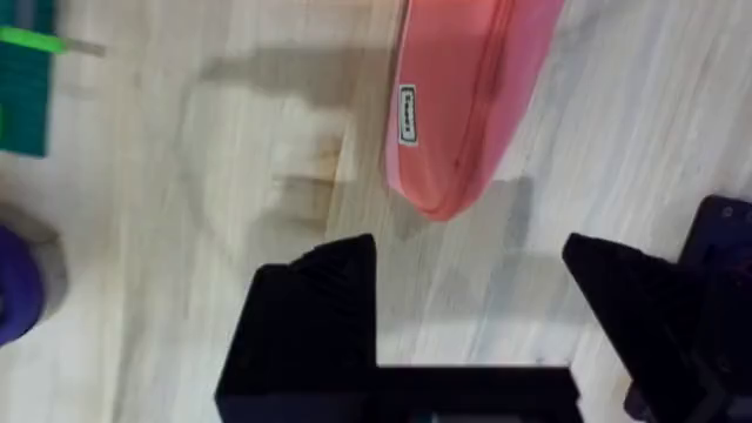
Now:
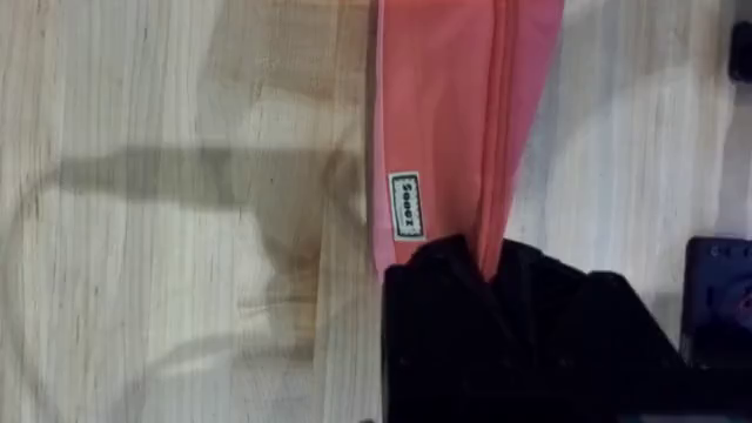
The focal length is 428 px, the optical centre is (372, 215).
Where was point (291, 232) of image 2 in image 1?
[320, 126]
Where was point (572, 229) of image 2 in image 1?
[579, 166]
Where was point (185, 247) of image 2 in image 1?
[237, 125]
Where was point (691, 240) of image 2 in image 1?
[707, 198]
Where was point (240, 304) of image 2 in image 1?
[274, 178]
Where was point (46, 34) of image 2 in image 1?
out of view
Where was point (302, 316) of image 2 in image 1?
[321, 195]
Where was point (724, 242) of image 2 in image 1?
[744, 206]
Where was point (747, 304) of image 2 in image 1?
[748, 269]
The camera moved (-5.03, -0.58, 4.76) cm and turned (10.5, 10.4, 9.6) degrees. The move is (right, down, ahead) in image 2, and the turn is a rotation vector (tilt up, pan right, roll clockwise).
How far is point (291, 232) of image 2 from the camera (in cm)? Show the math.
Match in image 1: (320, 126)
Lens distortion: small
With the camera's turn undone = (320, 126) rotated by (-10.5, -10.4, -9.6) degrees = (232, 220)
Parallax in x = 232 − 291 = -59 px
Pixels from centre = 232 − 372 = -140 px
Depth = (focal length × move right − pixels from centre × move ahead) / parallax = (428 × (-5.03) − (-140) × 4.76) / (-59) = (-2152.84 − (-666.4)) / (-59) = -1486.44 / (-59) = 25.2 cm
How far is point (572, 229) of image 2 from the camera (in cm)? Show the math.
Match in image 1: (579, 166)
Lens distortion: small
With the camera's turn undone = (579, 166) rotated by (-10.5, -10.4, -9.6) degrees = (485, 220)
Parallax in x = 485 − 572 = -87 px
Pixels from centre = 485 − 372 = 113 px
Depth = (focal length × move right − pixels from centre × move ahead) / parallax = (428 × (-5.03) − 113 × 4.76) / (-87) = (-2152.84 − 537.88) / (-87) = -2690.72 / (-87) = 30.9 cm
